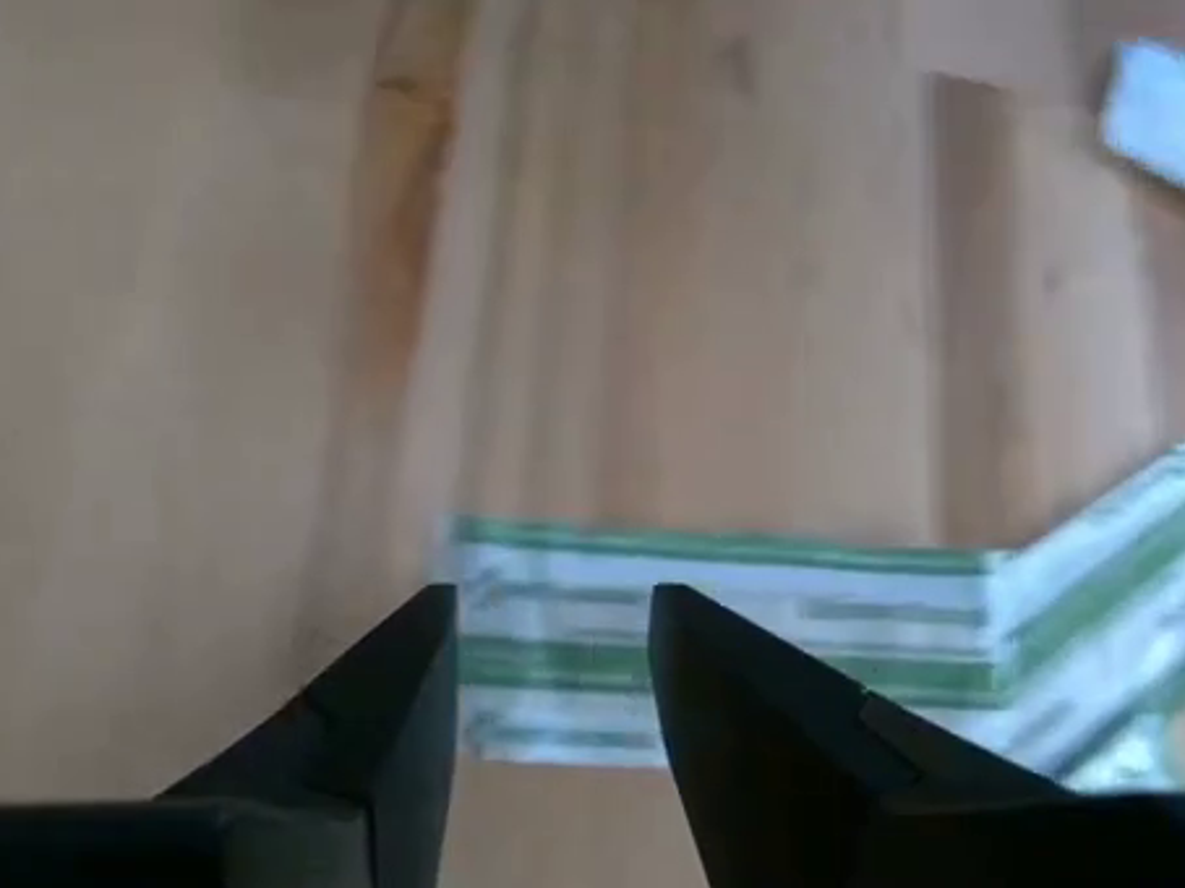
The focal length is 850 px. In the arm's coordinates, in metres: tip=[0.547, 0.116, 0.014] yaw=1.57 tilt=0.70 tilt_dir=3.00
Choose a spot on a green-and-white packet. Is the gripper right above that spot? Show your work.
Green-and-white packet: at (1047, 641)
Where the gripper would land: (548, 630)
Error right in the image ≈ 0.081 m
Error up in the image ≈ 0.001 m
Image right, in the arm's axes = (cos(yaw), sin(yaw)) = (cos(1.57), sin(1.57)) = (0.001, 1.000)
Image up, in the arm's axes = (-sin(yaw), cos(yaw)) = (-1.000, 0.001)
Move = error right × image right + error up × image up = 0.081 × (0.001, 1.000) + 0.001 × (-1.000, 0.001) = (-0.001, 0.081) m
Goal = tip + move = (0.547, 0.116) + (-0.001, 0.081) = (0.546, 0.197) m
Distance to move = √((-0.001)² + 0.081²) = 0.081 m
Lined up (within 0.02 m)? 0.081 ≥ 0.02, so no
